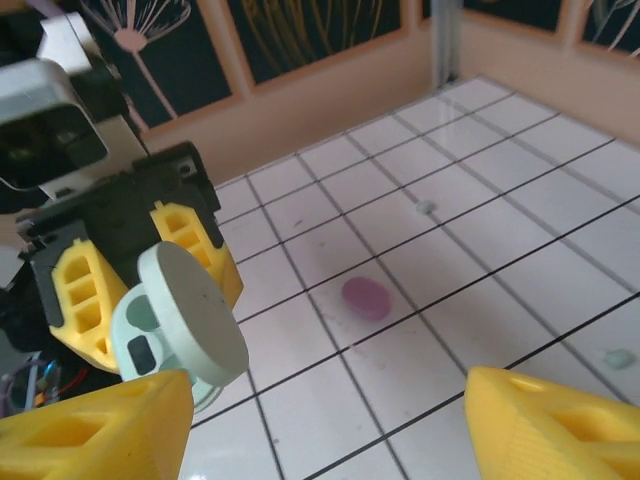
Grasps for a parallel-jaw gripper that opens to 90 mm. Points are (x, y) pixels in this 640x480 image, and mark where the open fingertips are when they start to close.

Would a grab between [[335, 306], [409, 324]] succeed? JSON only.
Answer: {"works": false, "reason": "slips"}

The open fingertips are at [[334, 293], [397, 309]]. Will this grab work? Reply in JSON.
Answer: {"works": true}

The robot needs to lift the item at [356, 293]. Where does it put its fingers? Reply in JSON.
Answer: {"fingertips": [[343, 281], [390, 320]]}

